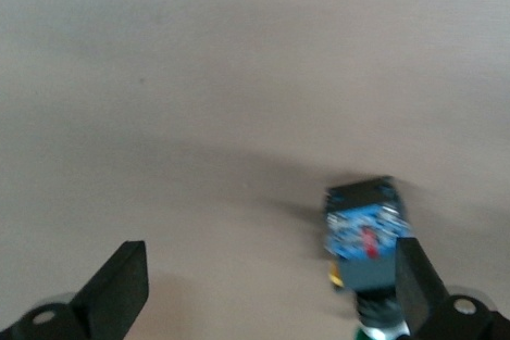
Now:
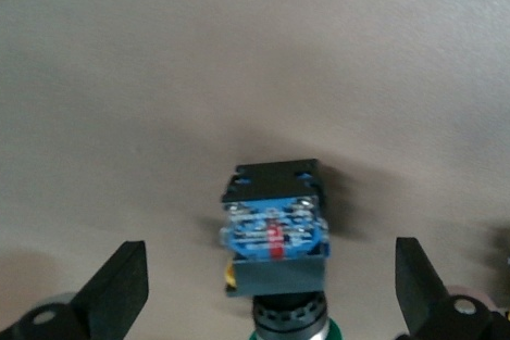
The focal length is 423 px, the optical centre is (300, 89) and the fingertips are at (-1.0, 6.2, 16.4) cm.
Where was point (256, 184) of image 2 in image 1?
[346, 199]
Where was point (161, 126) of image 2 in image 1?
[266, 163]
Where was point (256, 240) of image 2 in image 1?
[354, 244]
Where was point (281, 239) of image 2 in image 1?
[374, 241]
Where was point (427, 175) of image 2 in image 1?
[486, 177]
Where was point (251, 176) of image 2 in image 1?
[342, 194]
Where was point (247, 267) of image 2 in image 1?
[348, 267]
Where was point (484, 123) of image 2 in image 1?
out of view
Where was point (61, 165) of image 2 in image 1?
[191, 203]
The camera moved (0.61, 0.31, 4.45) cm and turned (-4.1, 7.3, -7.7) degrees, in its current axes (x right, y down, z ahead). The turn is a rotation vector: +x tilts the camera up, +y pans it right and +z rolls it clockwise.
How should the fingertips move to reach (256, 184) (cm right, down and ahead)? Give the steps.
Same point in image 1: (346, 199)
Lens distortion: small
Without the rotation = (346, 199) rotated by (4.1, -7.3, 7.7) degrees = (279, 168)
Parallax in x = 279 - 256 = 23 px
Pixels from centre = 279 - 300 = -21 px
Depth = (focal length * move right - pixels from centre * move ahead) / parallax = (423 * 0.61 - (-21) * 4.45) / 23 = (258.03 - (-93.45)) / 23 = 351.48 / 23 = 15.3 cm
Right of the camera = (x - centre x) * depth / focal length = (256 - 300) * 15.3 / 423 = -1.6 cm
Down from the camera = (y - centre y) * depth / focal length = (184 - 89) * 15.3 / 423 = 3.4 cm
From the fingertips = (right, down, depth) - fingertips = (-1.6, 3.4, 15.3) - (-1.0, 6.2, 16.4) = (-0.6, -2.8, -1.1) cm
If I closed now, would that point be between the fingertips? no
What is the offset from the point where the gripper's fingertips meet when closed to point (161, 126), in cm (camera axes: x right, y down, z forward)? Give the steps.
Same point in image 1: (266, 163)
Lens distortion: small
Without the rotation = (266, 163) rotated by (4.1, -7.3, 7.7) degrees = (204, 124)
Parallax in x = 204 - 161 = 43 px
Pixels from centre = 204 - 300 = -96 px
Depth = (focal length * move right - pixels from centre * move ahead) / parallax = (423 * 0.61 - (-96) * 4.45) / 43 = (258.03 - (-427.2)) / 43 = 685.23 / 43 = 15.9 cm
Right of the camera = (x - centre x) * depth / focal length = (161 - 300) * 15.9 / 423 = -5.2 cm
Down from the camera = (y - centre y) * depth / focal length = (126 - 89) * 15.9 / 423 = 1.4 cm
From the fingertips = (right, down, depth) - fingertips = (-5.2, 1.4, 15.9) - (-1.0, 6.2, 16.4) = (-4.2, -4.8, -0.5) cm
If I closed now, would that point be between the fingertips? no
